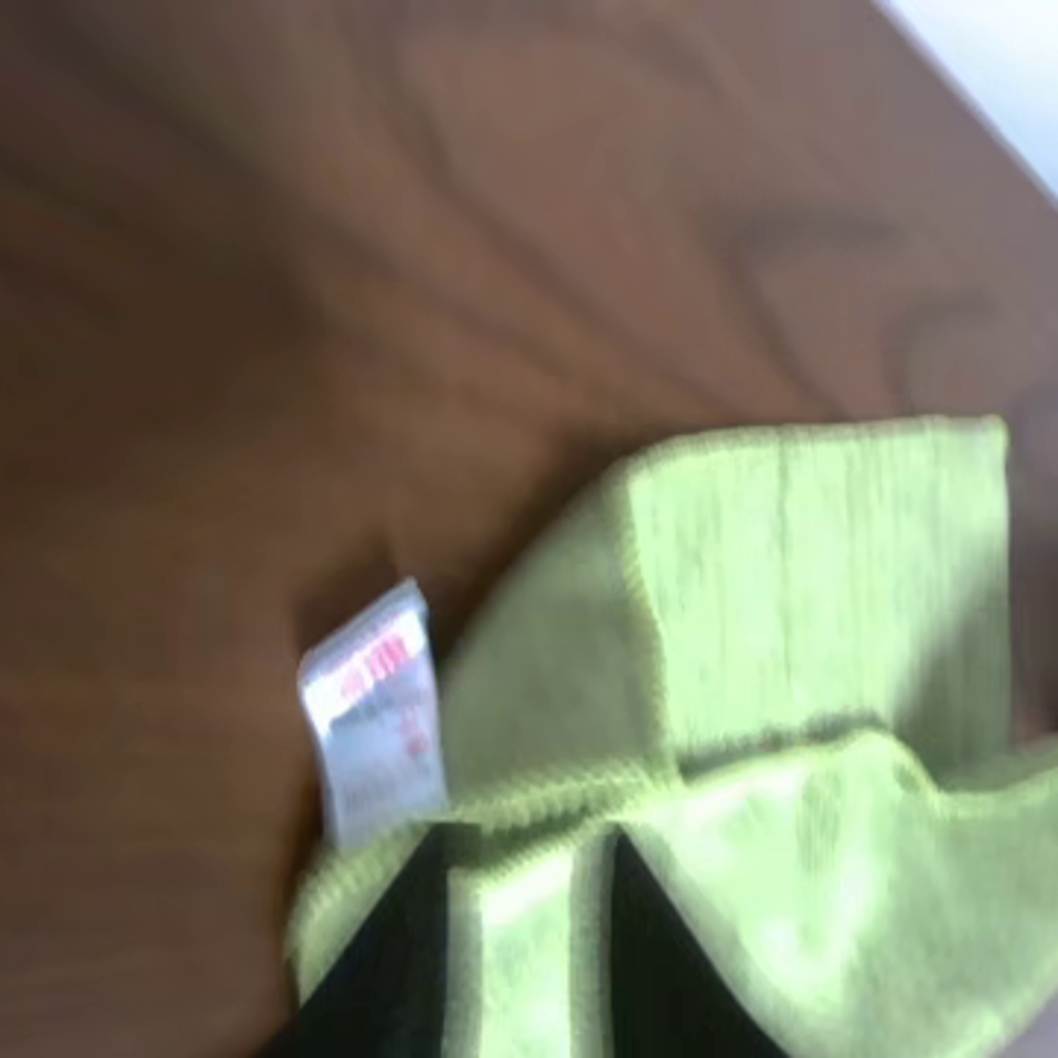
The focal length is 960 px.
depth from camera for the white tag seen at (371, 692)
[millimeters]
Approx. 163 millimeters

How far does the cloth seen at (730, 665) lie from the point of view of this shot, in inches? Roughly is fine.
Approx. 9 inches

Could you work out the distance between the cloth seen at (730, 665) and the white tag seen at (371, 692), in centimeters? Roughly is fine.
Approx. 11 centimeters

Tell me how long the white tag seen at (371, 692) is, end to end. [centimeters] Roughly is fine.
Approx. 4 centimeters

